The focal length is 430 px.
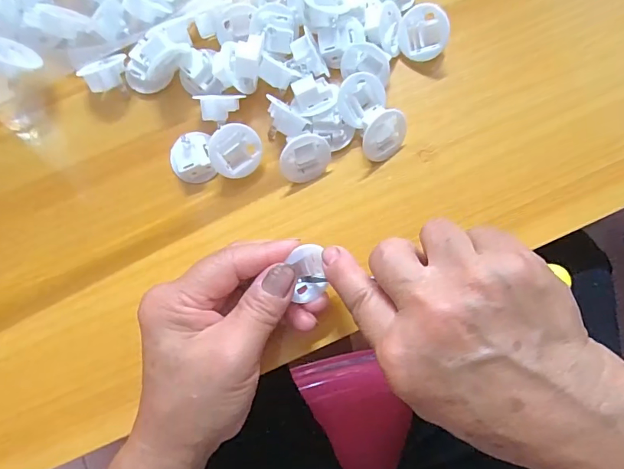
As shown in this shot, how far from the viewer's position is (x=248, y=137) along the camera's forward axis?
0.265 metres

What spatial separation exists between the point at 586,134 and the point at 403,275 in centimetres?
18.8

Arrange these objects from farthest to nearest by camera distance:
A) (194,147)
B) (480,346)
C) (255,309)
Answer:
(194,147) > (255,309) > (480,346)

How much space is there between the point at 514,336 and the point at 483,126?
0.164 meters

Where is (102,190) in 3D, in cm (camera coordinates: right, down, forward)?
(-13.8, -2.9, 28.2)

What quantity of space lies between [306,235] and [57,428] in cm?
19.0

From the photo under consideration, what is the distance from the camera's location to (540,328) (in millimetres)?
168

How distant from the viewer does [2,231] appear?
27.7 cm

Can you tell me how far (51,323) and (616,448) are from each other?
299 mm

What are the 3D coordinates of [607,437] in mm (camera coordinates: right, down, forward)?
(109, 75, 159)

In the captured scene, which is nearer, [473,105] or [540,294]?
[540,294]

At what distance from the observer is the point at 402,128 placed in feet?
0.891

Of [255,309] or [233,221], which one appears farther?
[233,221]

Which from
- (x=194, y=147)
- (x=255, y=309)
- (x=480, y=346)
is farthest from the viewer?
(x=194, y=147)

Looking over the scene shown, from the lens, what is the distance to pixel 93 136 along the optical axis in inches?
11.36

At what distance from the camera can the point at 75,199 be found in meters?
0.281

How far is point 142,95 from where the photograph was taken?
29.0 centimetres

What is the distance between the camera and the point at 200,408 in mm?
191

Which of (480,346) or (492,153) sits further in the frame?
(492,153)

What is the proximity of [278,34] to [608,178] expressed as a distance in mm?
230

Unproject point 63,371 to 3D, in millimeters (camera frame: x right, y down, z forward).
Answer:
(-154, 84, 265)

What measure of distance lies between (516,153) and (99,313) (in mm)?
285

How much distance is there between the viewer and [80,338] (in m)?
0.269
